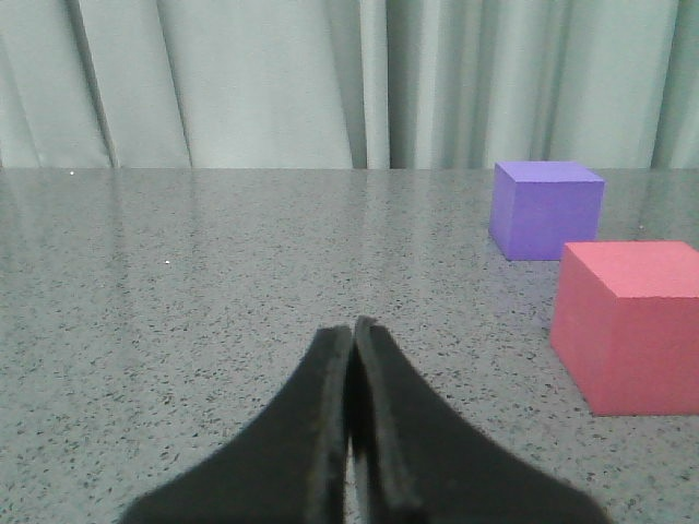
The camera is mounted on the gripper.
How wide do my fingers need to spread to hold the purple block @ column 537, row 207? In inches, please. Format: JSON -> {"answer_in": 3.1}
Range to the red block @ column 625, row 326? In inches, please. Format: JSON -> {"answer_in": 8.8}
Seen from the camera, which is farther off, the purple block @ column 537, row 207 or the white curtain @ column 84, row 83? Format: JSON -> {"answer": "white curtain"}
